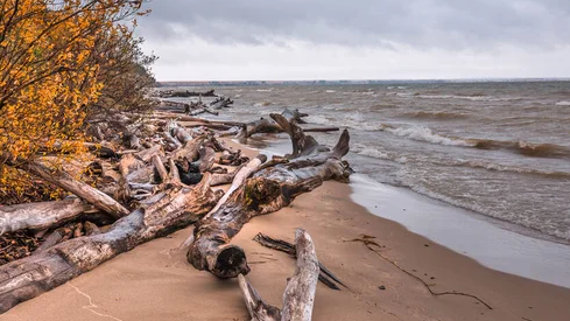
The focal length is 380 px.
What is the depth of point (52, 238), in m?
4.48
